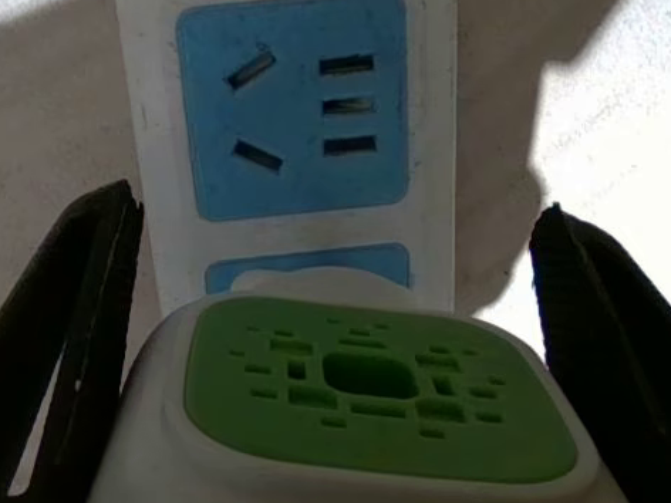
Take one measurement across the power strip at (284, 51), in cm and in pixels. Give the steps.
Actual size ≈ 5.6 cm
Edges: (124, 53), (454, 50)
Size in the image = √((454 - 124)² + (53 - 50)²) = 330 px
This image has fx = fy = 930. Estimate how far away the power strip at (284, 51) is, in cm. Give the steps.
Depth = focal length × actual size / size in the image = 930 × 5.6 / 330 = 15.8 cm
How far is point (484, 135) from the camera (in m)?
0.19
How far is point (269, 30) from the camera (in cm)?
15.2
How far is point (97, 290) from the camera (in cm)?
10.9
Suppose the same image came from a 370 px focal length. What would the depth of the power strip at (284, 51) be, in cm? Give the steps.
Depth = focal length × actual size / size in the image = 370 × 5.6 / 330 = 6.3 cm
